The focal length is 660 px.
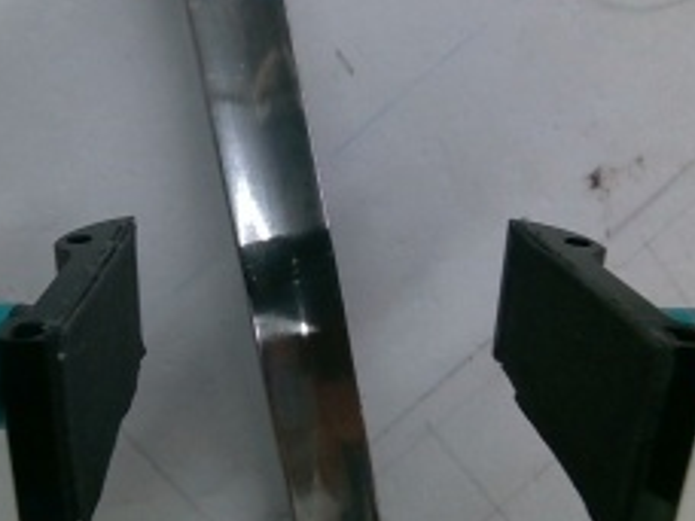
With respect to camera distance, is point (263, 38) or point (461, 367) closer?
point (263, 38)

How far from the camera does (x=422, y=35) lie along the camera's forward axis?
12.9 centimetres

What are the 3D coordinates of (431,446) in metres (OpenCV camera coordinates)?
(0.017, 0.039, 0.144)

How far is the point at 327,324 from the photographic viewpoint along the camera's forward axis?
102mm

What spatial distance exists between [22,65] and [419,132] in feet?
0.250

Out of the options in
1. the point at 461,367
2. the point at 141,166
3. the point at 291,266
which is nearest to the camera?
the point at 291,266

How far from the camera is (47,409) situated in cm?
6.5

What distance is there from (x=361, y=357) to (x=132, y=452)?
5.0cm

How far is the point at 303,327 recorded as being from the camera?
0.101m

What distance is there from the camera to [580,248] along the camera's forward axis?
0.307ft

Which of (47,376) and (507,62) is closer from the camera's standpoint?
(47,376)

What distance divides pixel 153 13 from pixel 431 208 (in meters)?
0.065

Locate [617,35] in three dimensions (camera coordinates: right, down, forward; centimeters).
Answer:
(5.3, -4.5, 13.9)

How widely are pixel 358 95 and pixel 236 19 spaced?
0.093 ft

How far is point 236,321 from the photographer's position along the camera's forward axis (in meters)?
0.130

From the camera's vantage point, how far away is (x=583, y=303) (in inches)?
3.26

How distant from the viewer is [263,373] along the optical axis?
0.342ft

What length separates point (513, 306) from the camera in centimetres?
10.0

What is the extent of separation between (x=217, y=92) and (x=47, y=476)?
71mm

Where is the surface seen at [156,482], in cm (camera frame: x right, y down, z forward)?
(-3.9, 4.5, 13.1)

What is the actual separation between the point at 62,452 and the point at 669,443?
2.46 inches

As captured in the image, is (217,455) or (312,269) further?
(217,455)

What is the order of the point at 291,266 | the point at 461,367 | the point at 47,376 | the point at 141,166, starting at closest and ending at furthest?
the point at 47,376 → the point at 291,266 → the point at 141,166 → the point at 461,367
